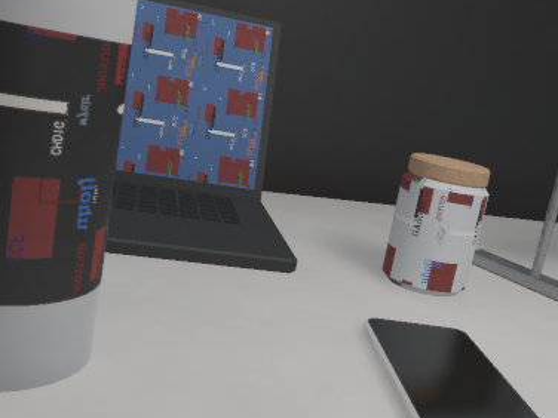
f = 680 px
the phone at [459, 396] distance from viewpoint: 35.2 centimeters
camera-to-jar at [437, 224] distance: 53.3 centimeters
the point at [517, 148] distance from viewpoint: 109.1 centimeters
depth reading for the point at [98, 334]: 37.6 centimeters
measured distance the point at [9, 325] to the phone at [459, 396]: 22.2 centimeters
